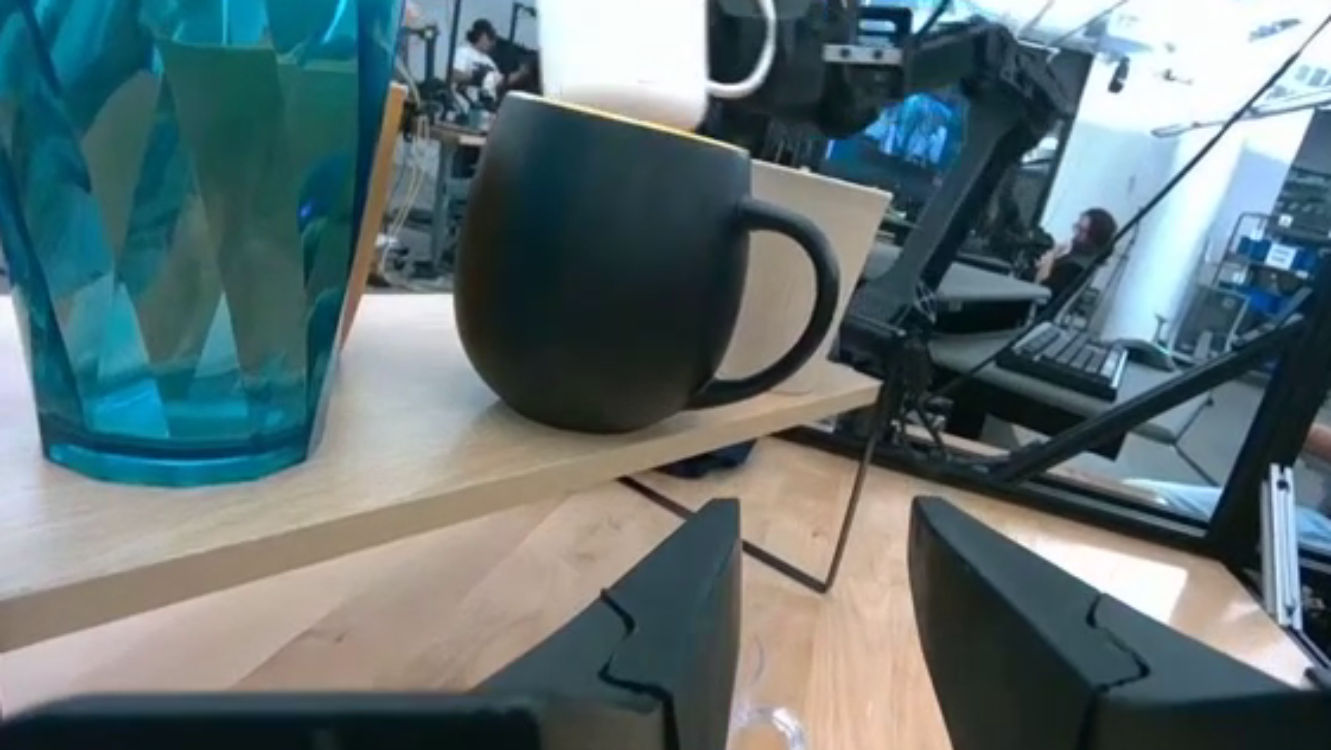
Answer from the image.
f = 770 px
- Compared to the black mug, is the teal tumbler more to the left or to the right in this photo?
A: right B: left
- B
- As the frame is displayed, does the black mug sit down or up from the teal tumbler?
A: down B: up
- A
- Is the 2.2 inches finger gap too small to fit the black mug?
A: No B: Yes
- B
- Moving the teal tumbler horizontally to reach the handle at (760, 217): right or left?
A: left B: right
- B
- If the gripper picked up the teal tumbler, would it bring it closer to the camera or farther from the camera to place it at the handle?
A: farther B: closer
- A
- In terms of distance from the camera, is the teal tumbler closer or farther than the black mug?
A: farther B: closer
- B
